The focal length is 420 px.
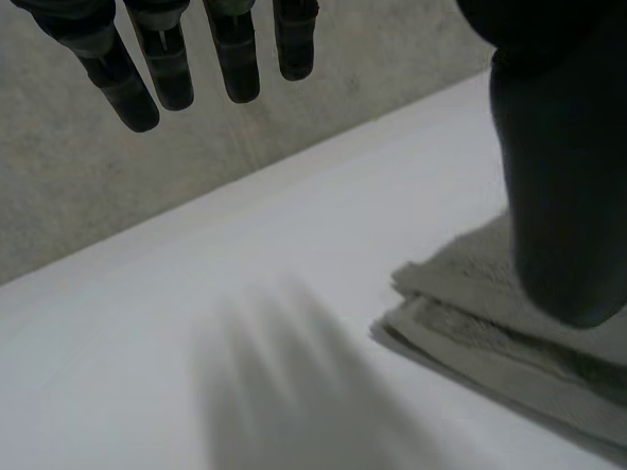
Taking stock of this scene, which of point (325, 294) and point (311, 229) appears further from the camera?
point (311, 229)

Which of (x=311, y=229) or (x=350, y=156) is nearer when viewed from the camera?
(x=311, y=229)

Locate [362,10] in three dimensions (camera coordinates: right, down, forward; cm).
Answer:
(8.2, -37.7, 69.6)

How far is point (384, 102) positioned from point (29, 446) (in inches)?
27.48

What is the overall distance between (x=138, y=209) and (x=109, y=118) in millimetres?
143

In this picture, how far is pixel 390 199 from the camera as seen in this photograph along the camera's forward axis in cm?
44.8

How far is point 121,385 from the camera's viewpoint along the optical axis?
308 mm

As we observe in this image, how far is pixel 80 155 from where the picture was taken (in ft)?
1.975

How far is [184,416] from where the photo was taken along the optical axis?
260 millimetres

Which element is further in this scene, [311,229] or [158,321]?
[311,229]

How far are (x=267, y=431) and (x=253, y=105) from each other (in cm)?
55.3

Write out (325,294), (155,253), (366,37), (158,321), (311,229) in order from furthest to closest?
1. (366,37)
2. (155,253)
3. (311,229)
4. (158,321)
5. (325,294)

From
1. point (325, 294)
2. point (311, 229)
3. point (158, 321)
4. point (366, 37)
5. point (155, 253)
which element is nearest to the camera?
point (325, 294)

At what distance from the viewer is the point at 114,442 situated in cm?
25.9

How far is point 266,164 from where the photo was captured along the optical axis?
71.2 cm

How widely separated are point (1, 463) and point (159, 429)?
4.51 inches

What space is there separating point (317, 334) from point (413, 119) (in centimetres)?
49.9

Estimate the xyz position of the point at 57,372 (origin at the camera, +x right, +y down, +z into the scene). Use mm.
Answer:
(-219, 119, 350)

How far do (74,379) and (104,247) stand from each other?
320mm

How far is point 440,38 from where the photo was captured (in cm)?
76.7

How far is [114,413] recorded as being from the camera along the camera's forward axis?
0.283m

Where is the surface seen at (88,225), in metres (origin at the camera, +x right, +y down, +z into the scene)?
(-0.348, -0.015, 0.635)

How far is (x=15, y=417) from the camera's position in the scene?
31.1cm
